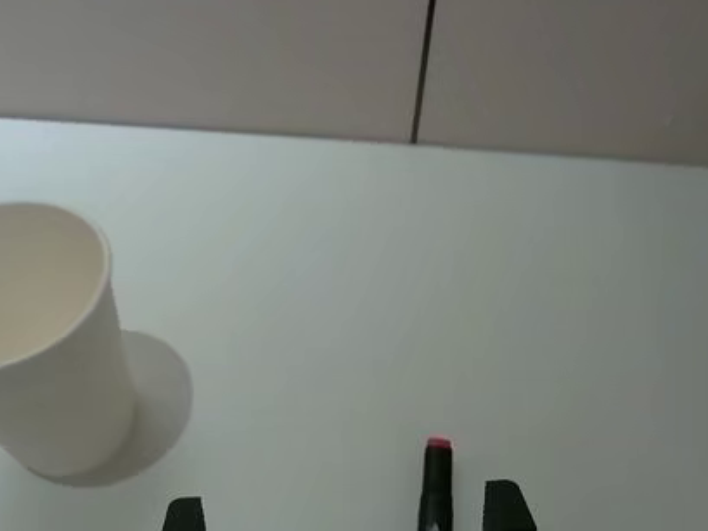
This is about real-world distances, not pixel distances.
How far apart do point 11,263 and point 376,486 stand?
20.2cm

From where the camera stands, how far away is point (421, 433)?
35.4cm

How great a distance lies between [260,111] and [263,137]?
0.020 meters

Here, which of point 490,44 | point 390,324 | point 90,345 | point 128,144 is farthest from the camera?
point 128,144

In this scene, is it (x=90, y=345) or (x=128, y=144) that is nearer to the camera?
(x=90, y=345)

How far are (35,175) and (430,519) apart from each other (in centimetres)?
35.1

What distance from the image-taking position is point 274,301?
0.406 m

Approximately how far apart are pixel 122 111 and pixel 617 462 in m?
0.403

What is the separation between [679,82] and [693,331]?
0.169m

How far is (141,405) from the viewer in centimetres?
35.3

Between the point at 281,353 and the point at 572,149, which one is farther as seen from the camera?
the point at 572,149

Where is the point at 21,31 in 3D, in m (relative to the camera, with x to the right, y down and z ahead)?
(-0.223, -0.156, 0.456)

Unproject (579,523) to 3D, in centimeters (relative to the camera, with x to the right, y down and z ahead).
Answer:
(11.0, 12.6, 32.8)

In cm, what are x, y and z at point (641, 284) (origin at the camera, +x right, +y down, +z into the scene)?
(18.0, 1.2, 43.4)

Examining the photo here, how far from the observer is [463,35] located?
448 mm

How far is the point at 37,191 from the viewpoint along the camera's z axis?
45.7 cm

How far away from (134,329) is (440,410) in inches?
7.05

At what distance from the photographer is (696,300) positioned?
42.9cm

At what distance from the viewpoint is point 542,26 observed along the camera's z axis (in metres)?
0.440

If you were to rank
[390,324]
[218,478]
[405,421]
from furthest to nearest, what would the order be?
1. [390,324]
2. [405,421]
3. [218,478]

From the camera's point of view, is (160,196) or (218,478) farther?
(160,196)

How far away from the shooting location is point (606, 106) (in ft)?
1.577

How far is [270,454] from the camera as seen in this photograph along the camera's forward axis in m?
0.340
